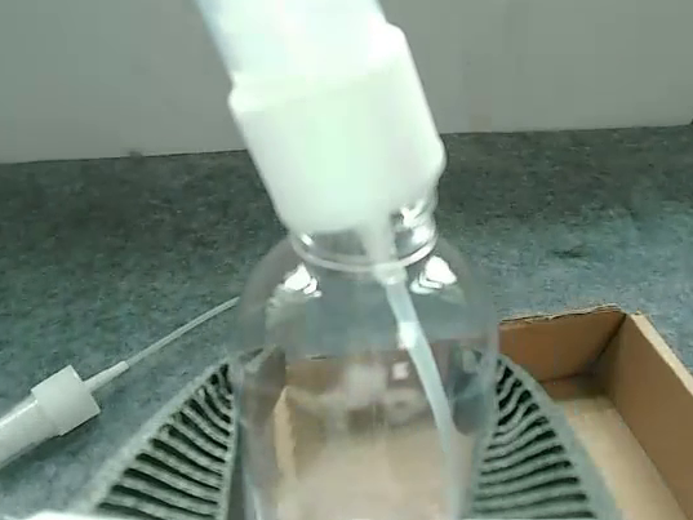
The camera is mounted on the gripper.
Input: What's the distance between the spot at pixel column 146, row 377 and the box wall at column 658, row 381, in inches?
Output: Approximately 8.5 in.
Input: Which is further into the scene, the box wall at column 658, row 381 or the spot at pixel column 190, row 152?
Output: The spot at pixel column 190, row 152.
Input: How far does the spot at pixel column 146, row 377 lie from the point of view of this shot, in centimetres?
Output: Approximately 26.5 cm.
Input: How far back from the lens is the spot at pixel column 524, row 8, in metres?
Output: Approximately 0.372 m.
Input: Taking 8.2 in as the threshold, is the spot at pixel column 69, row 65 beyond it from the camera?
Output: Yes.
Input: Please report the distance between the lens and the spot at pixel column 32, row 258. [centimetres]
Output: Approximately 31.9 cm.
